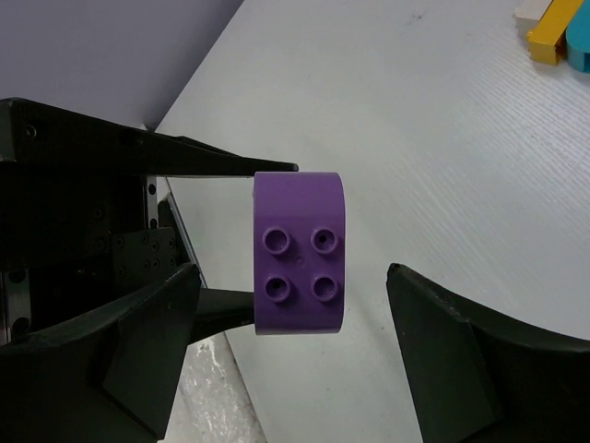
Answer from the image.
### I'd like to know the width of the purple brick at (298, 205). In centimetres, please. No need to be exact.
The purple brick at (298, 205) is approximately 3 centimeters in width.

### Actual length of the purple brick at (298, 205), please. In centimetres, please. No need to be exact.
Judging from the image, the purple brick at (298, 205) is about 6 centimeters long.

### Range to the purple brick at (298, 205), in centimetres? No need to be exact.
The purple brick at (298, 205) is at a depth of 13 centimeters.

